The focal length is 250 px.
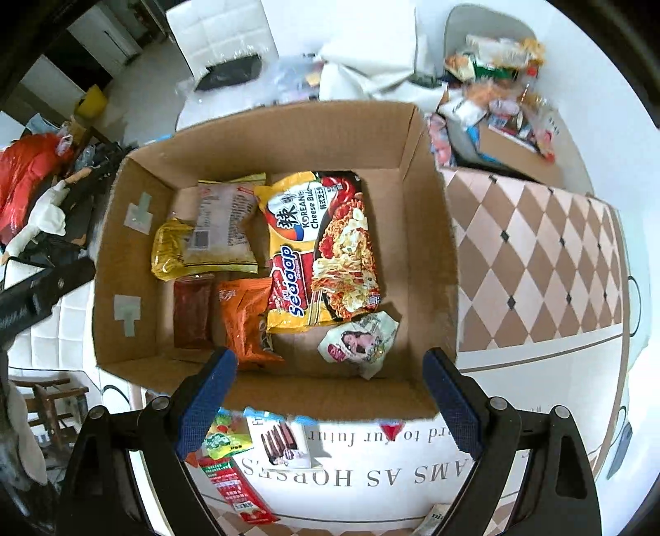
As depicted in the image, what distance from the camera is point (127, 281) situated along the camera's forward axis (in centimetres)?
22.9

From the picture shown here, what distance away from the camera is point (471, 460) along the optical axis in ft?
0.706

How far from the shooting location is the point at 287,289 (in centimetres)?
22.6

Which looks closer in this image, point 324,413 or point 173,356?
point 324,413

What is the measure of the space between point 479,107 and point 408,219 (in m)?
0.633

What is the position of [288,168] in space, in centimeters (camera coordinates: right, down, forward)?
(-4.5, -12.7, 27.4)

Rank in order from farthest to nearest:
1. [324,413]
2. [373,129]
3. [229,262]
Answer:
[229,262]
[373,129]
[324,413]

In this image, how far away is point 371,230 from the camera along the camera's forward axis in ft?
0.865

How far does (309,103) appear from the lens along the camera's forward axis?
18.0 centimetres

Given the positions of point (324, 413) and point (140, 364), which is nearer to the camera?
point (324, 413)

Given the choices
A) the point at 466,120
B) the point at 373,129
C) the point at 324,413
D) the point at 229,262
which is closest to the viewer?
the point at 324,413

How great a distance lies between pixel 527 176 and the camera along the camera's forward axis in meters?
0.520

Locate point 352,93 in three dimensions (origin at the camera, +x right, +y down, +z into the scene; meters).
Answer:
(0.071, -0.519, 0.573)

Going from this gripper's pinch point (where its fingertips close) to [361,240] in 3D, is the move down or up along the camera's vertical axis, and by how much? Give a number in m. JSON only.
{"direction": "up", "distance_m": 0.072}

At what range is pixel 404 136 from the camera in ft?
0.698

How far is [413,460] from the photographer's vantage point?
0.740 ft

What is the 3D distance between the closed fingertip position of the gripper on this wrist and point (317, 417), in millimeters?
53

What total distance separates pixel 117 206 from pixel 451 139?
80.5 cm

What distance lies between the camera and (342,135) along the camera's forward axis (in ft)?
0.719

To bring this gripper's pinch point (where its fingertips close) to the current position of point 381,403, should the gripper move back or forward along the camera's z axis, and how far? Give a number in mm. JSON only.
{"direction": "forward", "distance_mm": 36}

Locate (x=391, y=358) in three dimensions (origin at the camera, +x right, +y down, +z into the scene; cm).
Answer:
(6.3, 7.9, 24.1)

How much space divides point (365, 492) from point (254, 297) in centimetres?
26.3

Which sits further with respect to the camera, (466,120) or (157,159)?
(466,120)

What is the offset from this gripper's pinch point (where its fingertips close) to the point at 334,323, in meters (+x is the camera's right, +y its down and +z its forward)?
(0.006, 0.005, 0.108)

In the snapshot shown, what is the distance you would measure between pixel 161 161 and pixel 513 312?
1.474 feet

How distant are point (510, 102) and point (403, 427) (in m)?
0.842

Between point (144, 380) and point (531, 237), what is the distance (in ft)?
1.496
